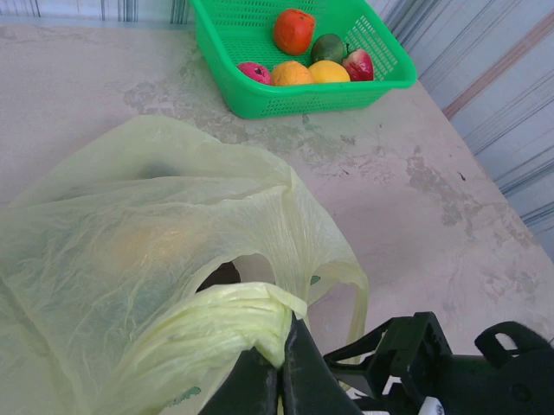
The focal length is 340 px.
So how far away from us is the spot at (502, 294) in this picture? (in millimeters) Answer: 549
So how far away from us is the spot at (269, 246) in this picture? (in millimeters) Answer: 280
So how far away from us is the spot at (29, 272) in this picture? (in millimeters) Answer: 284
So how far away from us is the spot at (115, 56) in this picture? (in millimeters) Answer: 490
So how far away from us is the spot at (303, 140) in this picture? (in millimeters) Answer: 548
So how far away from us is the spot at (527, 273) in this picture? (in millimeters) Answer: 598
